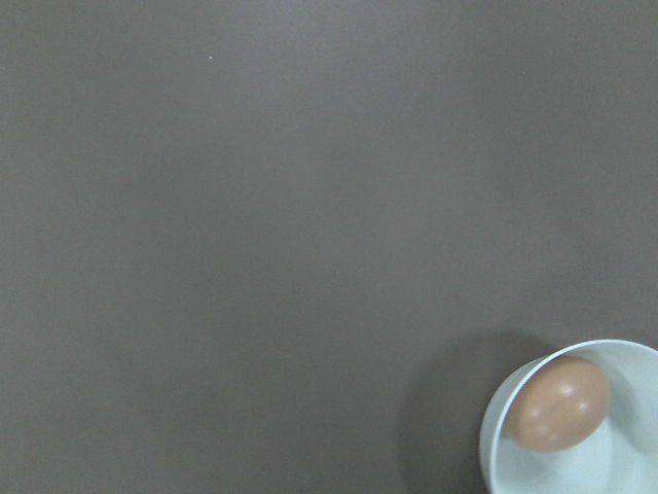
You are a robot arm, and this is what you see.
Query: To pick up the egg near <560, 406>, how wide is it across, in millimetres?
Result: about 58 millimetres
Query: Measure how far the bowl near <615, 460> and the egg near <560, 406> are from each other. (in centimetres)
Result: about 6.4 centimetres
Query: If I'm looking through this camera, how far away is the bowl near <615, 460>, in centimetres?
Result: about 26.8 centimetres
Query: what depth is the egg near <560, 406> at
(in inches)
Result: about 9.6 inches
